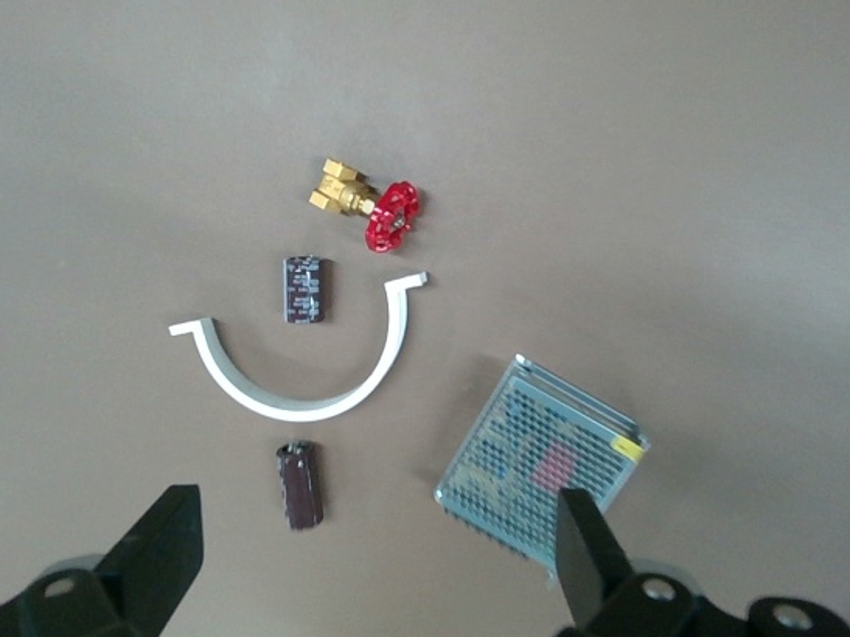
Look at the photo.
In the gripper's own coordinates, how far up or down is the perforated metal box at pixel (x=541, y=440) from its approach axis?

down: 2.4 inches

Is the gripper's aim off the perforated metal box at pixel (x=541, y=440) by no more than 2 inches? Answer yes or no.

no

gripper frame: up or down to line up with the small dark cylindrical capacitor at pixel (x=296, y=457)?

down

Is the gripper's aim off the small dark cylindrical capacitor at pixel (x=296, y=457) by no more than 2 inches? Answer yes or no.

no

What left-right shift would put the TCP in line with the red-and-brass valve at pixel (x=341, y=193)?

left: 1.7 inches

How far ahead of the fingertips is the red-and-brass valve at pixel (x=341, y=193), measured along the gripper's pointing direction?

10.4 inches

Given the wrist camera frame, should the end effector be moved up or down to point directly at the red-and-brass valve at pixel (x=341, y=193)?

up

